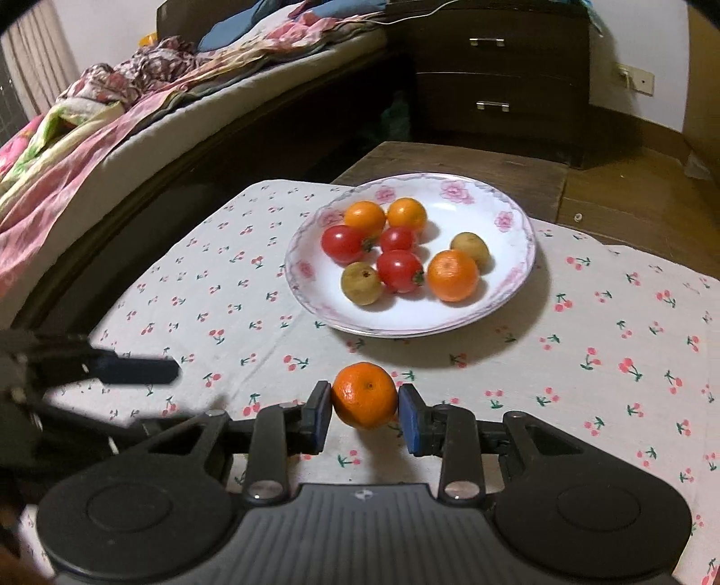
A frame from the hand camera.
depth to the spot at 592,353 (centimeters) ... 18
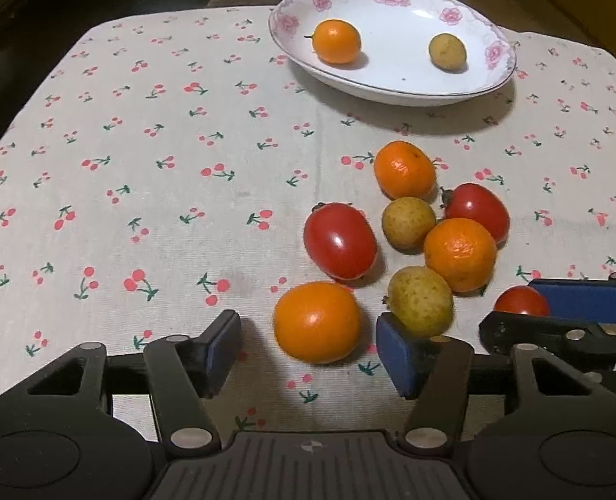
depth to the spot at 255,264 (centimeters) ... 19
